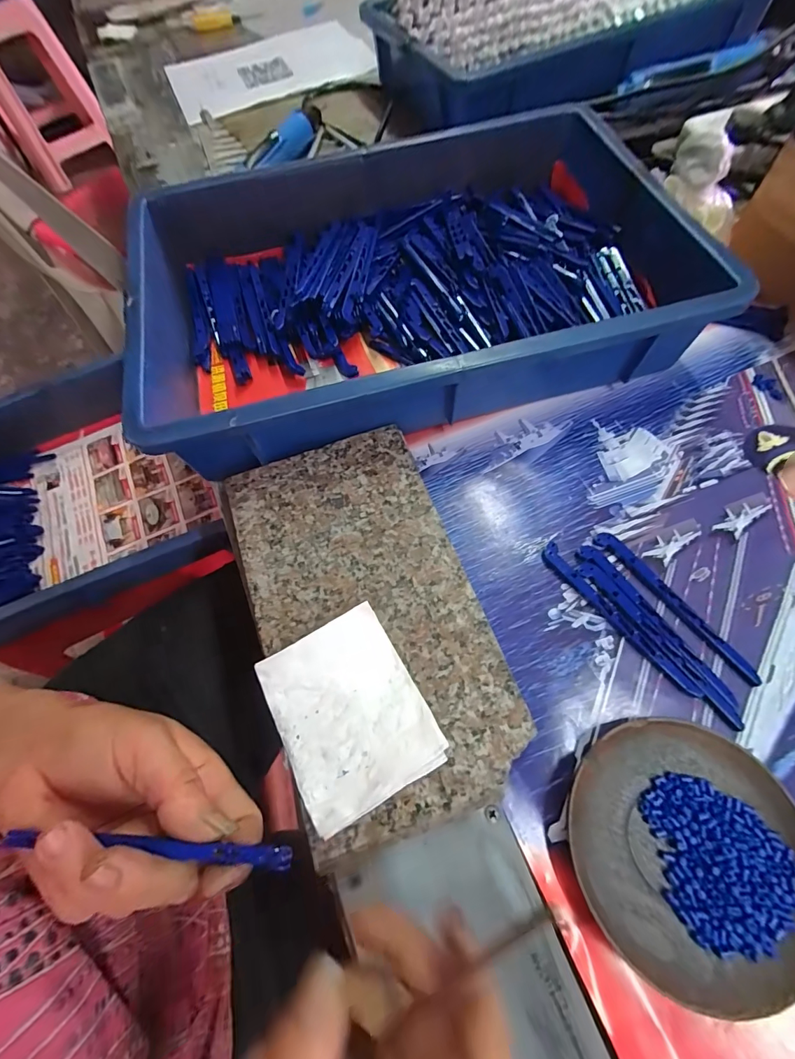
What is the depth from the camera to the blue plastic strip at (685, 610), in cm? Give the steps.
Opposite edges: (598, 533), (761, 682)
Actual size parallel to the image plane ≈ 14.3 cm
Size in pixels = √((761 − 598)² + (682 − 533)²) = 221 px
Focal length ≈ 410 px
Distance = focal length × actual size ÷ size in pixels = 410 × 14.3 ÷ 221 = 26.5 cm
